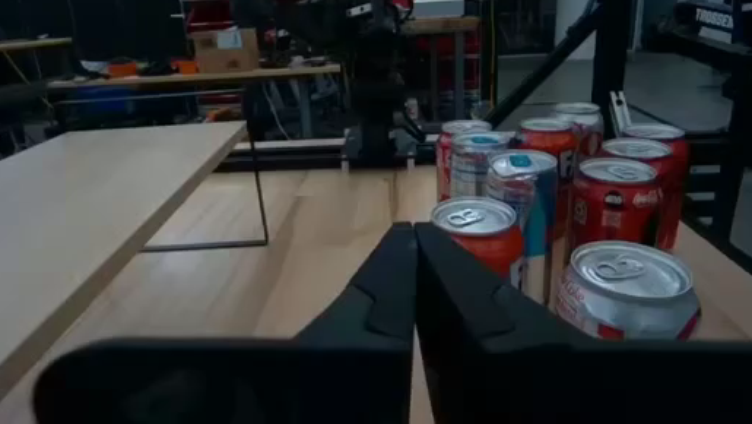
The distance separating the silver can located at x=475, y=145 from the fingertips is 32.1 centimeters.
Laterally, the silver-and-blue beverage can located at x=523, y=168 lies away from the gripper tips by 10.3 centimeters to the right.
For the fingertips to be even with the silver-and-blue beverage can located at x=523, y=168, the arm must advance 23.8 centimeters.
